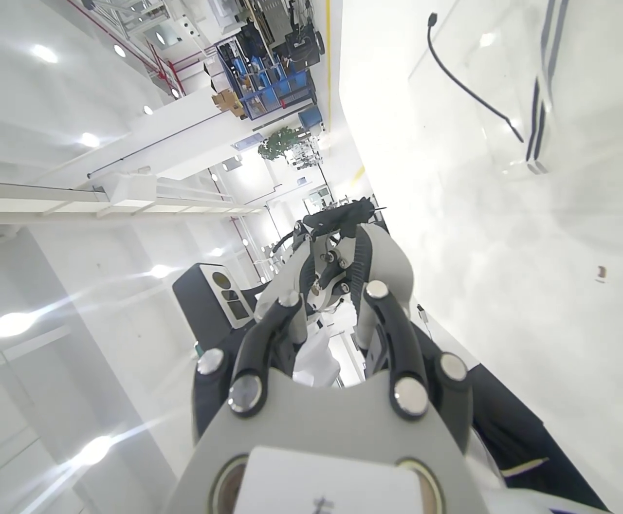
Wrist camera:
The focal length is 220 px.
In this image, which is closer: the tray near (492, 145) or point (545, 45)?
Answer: point (545, 45)
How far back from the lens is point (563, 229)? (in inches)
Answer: 5
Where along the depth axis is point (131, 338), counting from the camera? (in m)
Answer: 3.53
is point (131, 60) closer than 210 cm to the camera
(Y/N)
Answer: N
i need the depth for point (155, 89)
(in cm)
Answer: 505
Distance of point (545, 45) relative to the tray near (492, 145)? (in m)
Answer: 0.06
